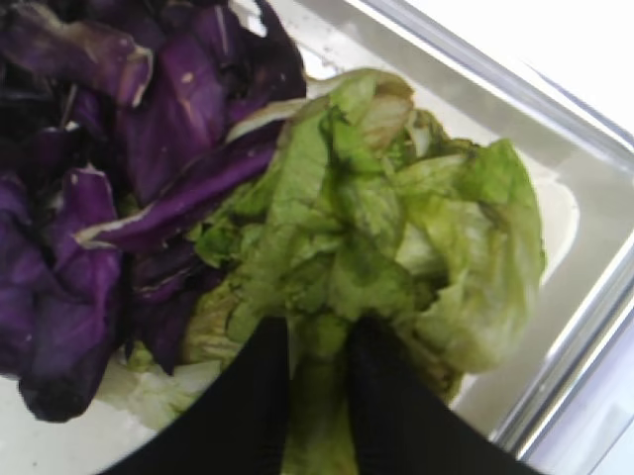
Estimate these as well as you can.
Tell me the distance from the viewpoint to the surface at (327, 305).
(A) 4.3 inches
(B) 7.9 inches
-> A
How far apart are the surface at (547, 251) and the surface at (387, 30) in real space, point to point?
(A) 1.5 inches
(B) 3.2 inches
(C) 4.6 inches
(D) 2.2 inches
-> B
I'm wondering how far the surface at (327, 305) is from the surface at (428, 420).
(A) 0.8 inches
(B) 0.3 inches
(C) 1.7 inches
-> C
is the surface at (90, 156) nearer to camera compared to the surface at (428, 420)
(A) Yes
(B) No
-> B
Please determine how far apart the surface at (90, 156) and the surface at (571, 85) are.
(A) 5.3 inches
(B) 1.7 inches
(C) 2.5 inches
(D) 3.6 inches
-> A
